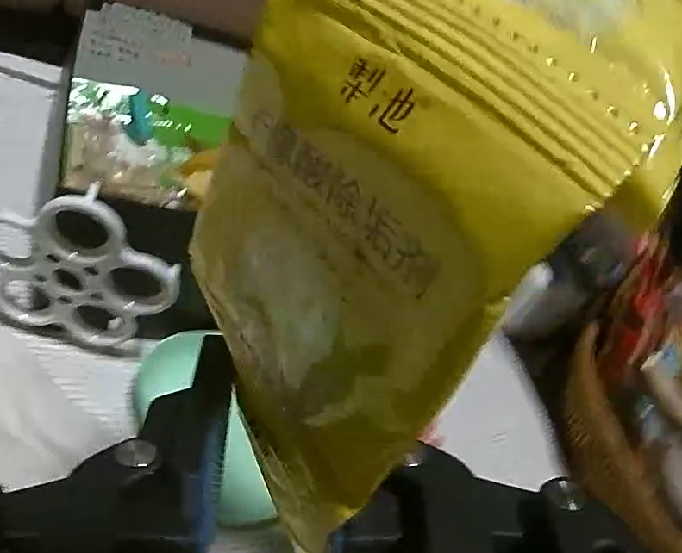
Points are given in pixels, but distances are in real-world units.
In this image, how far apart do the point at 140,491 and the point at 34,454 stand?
0.206 m

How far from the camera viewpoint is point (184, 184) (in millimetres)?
414

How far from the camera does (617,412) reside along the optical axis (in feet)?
1.611

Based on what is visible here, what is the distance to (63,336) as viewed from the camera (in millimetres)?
297

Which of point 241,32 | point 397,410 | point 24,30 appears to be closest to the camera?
point 397,410

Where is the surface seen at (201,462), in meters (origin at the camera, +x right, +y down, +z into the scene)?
(-0.022, 0.032, 0.083)

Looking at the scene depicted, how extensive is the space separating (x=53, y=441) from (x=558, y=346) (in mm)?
553

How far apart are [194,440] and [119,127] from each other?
43.1cm

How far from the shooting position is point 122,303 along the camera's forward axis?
0.273 meters

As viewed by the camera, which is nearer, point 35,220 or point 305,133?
point 305,133

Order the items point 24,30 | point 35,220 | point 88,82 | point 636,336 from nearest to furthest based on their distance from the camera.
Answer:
point 35,220
point 88,82
point 636,336
point 24,30

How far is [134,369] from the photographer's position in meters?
0.313

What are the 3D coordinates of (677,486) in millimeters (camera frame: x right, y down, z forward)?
(302, 192, 377)

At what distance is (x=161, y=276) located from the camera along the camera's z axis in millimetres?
260

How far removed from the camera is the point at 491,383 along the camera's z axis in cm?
49.5

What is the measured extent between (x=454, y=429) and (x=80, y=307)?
1.007ft

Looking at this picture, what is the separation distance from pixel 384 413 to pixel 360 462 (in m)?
0.011

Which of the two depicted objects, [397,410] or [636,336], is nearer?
[397,410]

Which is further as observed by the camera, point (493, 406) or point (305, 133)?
point (493, 406)

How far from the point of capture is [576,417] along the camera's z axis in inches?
17.88

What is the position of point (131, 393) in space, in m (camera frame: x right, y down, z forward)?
(-0.123, 0.073, 0.298)

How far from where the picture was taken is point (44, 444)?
236 mm

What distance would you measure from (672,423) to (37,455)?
0.504m
